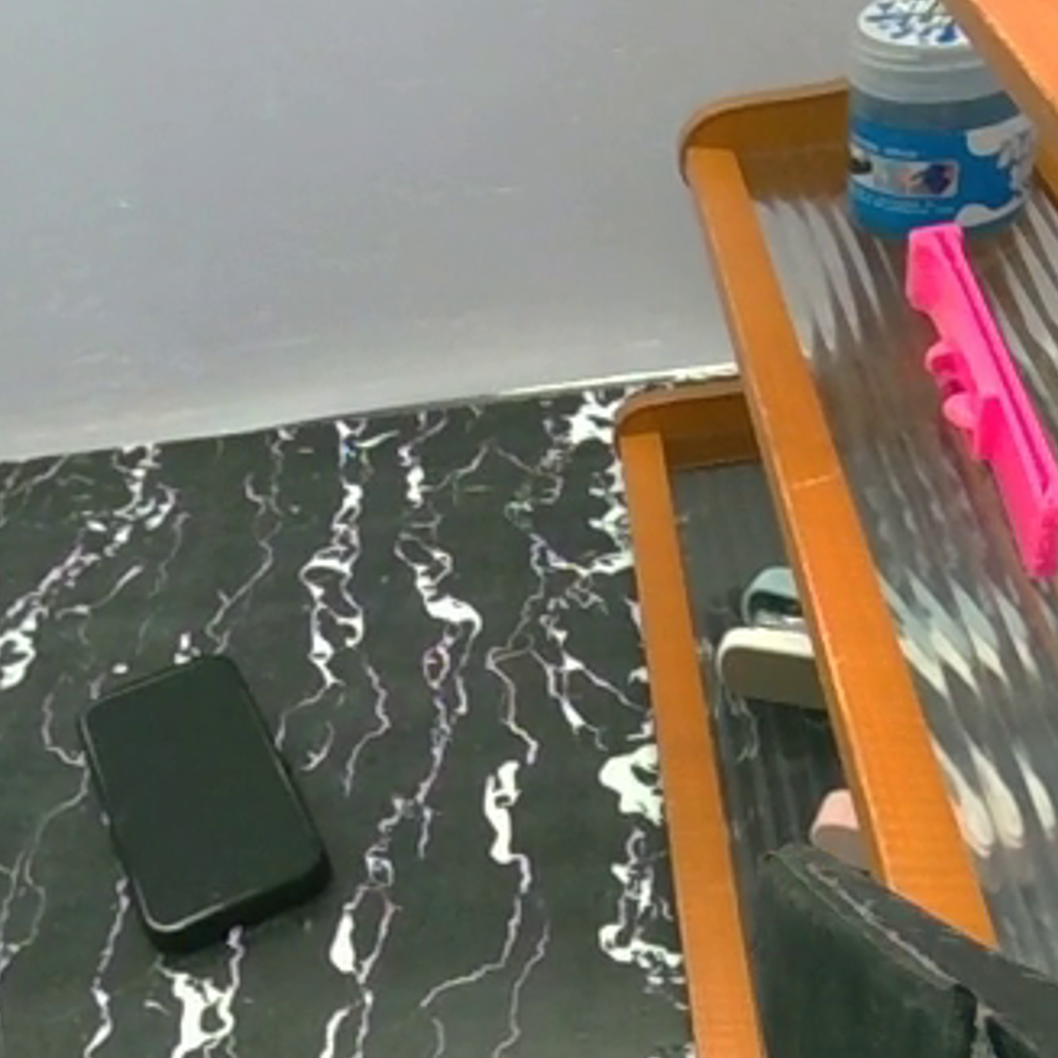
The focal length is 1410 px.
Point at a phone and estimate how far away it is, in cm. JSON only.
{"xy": [195, 787], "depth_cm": 57.7}
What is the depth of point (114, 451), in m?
0.805
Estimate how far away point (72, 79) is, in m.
0.695
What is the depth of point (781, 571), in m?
0.552
